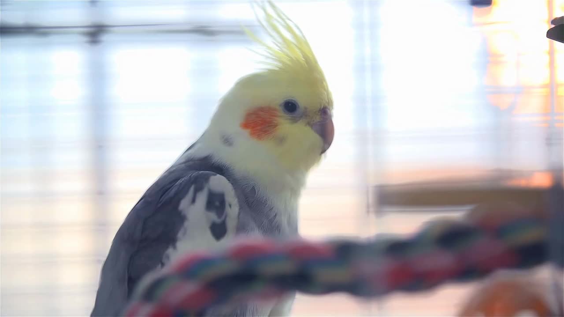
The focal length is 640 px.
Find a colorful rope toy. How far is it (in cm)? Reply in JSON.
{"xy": [348, 265], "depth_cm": 23.5}
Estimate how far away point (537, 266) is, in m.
0.230
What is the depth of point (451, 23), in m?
0.281
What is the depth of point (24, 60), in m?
0.331
